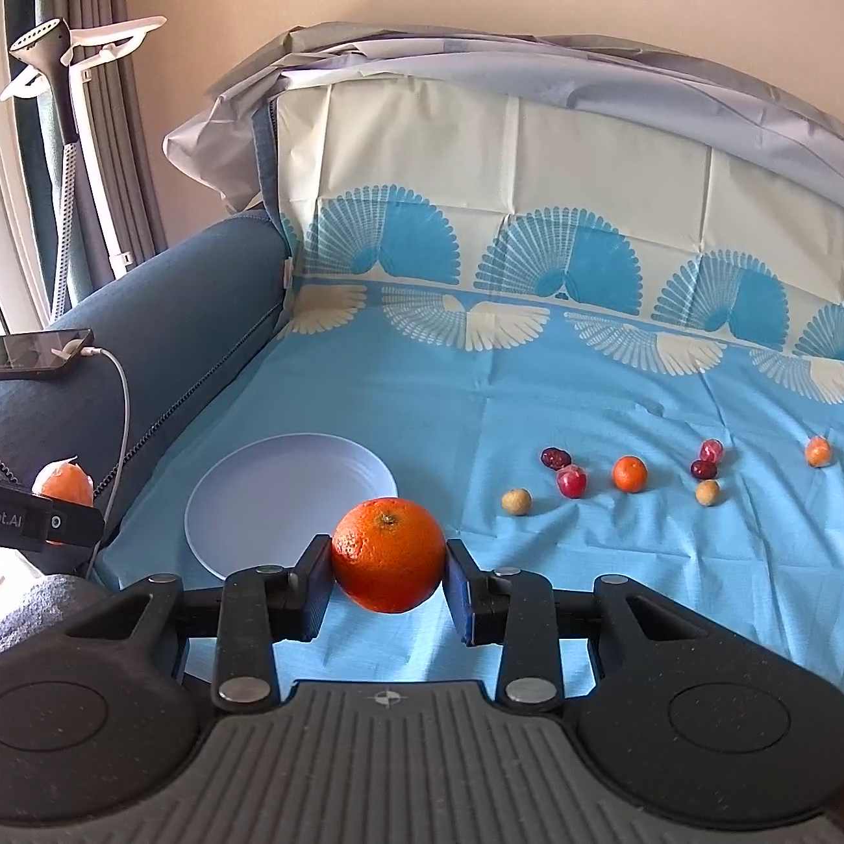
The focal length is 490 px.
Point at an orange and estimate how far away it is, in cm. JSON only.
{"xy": [387, 546], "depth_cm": 12.8}
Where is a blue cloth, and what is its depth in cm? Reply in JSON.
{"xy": [799, 561], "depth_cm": 35.0}
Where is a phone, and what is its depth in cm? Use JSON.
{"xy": [41, 352], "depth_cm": 40.2}
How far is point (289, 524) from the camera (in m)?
0.442
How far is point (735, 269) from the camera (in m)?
0.623
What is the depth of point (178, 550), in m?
0.412
